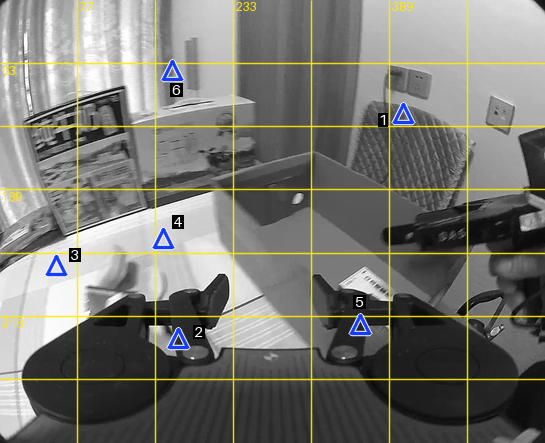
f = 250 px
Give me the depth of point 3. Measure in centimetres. around 36.9 cm
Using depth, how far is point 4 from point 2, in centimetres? around 43.2 cm
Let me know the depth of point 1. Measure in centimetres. around 70.1 cm
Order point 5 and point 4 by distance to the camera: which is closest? point 5
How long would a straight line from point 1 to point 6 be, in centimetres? around 115.4 cm
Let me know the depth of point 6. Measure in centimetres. around 113.4 cm
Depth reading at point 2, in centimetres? around 6.5 cm
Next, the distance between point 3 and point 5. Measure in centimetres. around 55.0 cm
